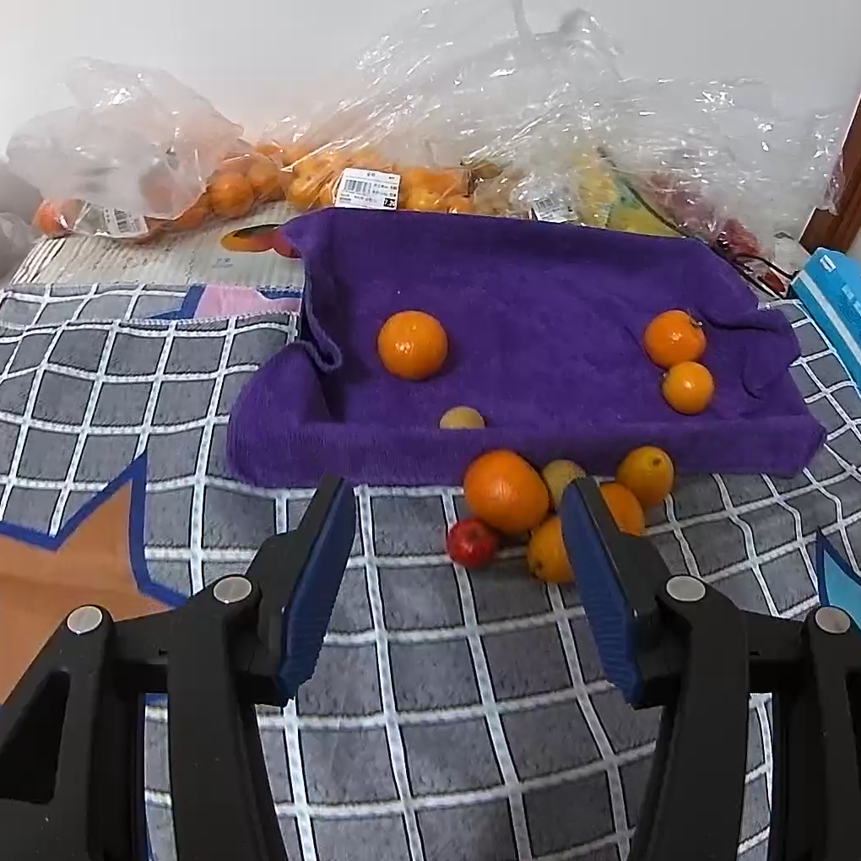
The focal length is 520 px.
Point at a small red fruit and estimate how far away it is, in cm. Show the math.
Position in the image: (473, 543)
Edge pixels: (446, 543), (498, 543)
Size in pixels = 498 − 446 = 52 px
True size ≈ 2.4 cm
Depth = focal length × true size ÷ size in pixels = 520 × 2.4 ÷ 52 = 24.0 cm
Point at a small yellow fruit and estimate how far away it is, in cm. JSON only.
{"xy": [464, 417], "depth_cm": 26.7}
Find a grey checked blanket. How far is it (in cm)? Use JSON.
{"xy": [459, 725], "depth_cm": 17.3}
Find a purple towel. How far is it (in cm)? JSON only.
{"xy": [544, 310], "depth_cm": 37.5}
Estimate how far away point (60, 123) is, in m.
0.232
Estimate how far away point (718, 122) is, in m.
0.347
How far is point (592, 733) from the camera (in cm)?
17.4
